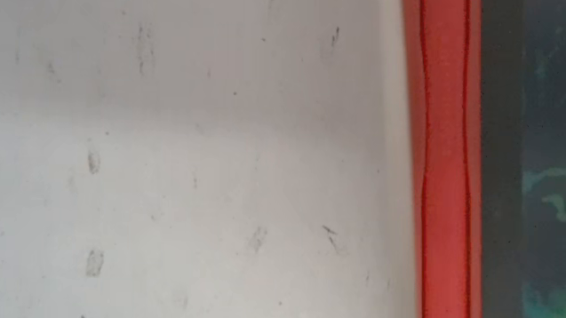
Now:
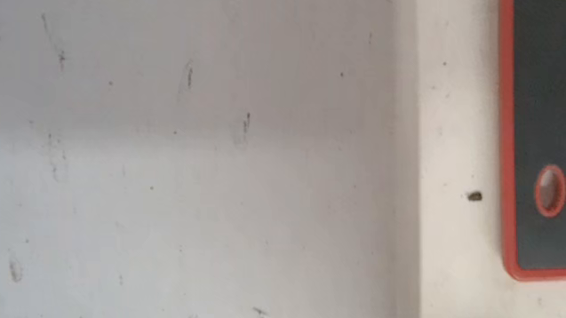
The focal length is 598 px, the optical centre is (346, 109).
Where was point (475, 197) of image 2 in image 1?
moved
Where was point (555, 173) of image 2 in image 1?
moved
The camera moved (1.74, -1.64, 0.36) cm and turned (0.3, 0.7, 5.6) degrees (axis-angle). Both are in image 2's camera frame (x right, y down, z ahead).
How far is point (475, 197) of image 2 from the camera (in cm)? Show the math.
Match in image 1: it moved, so can't triangulate
Estimated depth: about 14.3 cm
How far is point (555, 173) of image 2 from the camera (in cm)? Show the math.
Match in image 1: it moved, so can't triangulate
Estimated depth: about 13.3 cm
